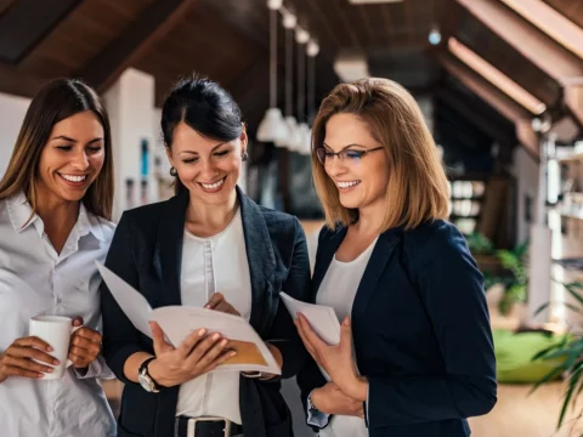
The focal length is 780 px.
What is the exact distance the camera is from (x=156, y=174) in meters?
7.82

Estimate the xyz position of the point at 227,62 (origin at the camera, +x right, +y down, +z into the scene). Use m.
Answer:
(-0.76, -1.85, 9.20)

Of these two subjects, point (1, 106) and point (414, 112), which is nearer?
point (414, 112)

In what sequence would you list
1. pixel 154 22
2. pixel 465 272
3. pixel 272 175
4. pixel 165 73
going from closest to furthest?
pixel 465 272, pixel 154 22, pixel 165 73, pixel 272 175

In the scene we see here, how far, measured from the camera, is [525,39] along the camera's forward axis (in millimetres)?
6307

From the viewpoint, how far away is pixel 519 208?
1358 centimetres

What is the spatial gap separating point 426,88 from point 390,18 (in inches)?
230

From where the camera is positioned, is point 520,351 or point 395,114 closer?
point 395,114

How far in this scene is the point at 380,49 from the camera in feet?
30.3

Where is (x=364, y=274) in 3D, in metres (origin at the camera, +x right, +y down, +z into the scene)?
(0.14, 0.11, 1.54)

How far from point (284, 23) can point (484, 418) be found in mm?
3928

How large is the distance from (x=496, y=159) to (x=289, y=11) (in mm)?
9052

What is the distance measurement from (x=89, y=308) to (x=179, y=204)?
12.4 inches

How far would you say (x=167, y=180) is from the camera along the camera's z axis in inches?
326

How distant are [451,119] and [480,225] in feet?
6.84

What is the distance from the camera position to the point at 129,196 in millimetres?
7088

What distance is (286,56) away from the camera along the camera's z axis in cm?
962

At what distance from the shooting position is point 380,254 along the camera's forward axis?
1.52 meters

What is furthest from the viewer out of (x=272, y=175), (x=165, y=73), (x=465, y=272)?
(x=272, y=175)

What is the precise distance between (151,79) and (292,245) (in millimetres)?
6324

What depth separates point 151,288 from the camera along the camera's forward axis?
1.62m

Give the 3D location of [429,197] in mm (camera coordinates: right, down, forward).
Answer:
(268, -42, 1532)

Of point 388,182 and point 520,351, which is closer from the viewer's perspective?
point 388,182
